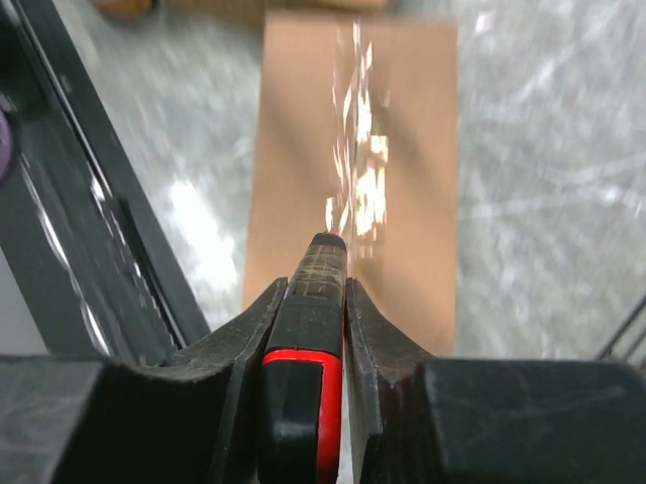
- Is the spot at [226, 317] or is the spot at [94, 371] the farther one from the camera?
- The spot at [226, 317] is the more distant one.
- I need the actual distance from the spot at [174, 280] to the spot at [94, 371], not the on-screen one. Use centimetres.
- My estimate is 40.5 cm.
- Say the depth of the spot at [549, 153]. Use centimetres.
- 42.0 cm, roughly.
